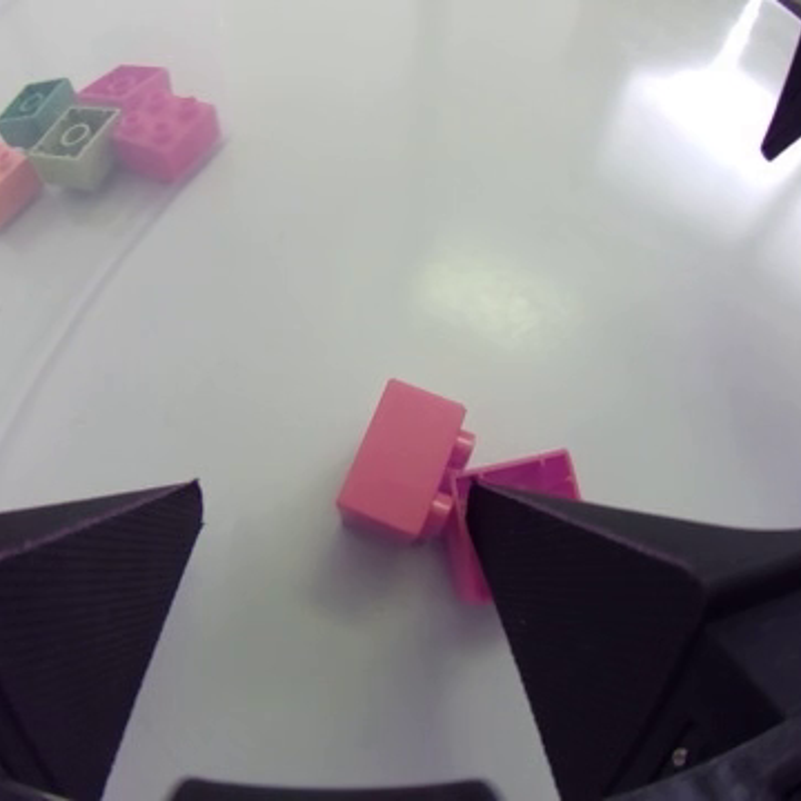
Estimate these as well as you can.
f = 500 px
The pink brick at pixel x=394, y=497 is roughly 2 cm across.
